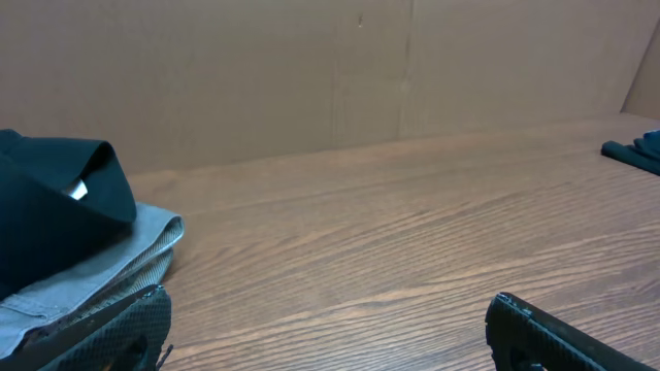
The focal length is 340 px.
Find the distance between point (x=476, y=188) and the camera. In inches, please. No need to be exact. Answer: 20 in
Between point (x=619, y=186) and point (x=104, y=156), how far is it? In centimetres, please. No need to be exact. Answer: 72 cm
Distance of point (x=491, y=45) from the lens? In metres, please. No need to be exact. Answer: 0.66 m
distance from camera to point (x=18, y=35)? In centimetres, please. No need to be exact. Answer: 43 cm
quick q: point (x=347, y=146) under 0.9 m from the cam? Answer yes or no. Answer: Yes
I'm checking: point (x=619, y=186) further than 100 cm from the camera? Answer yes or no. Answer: No
